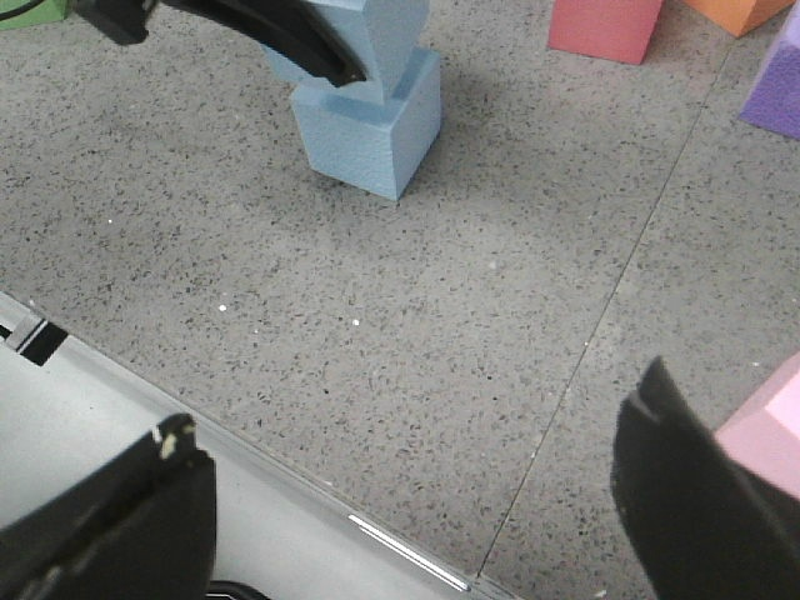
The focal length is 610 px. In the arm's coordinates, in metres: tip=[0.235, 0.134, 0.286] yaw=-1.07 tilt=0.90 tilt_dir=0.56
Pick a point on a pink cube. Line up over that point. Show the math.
Pink cube: pixel (613, 30)
Spot straight below the gripper: (444, 566)
Offset right in the picture: about 0.117 m
Offset up in the picture: about 0.291 m
Picture right, in the arm's axes = (cos(yaw), sin(yaw)) = (cos(-1.07), sin(-1.07)) = (0.480, -0.877)
Picture up, in the arm's axes = (-sin(yaw), cos(yaw)) = (0.877, 0.480)
Move = offset right * picture right + offset up * picture up = 0.117 * (0.480, -0.877) + 0.291 * (0.877, 0.480) = (0.311, 0.037) m
Target = tip + move = (0.235, 0.134) + (0.311, 0.037) = (0.546, 0.171) m
Length of the move = sqrt(0.311^2 + 0.037^2) = 0.313 m
Lined up before the move (within 0.02 m)? 0.313 >= 0.02, so no
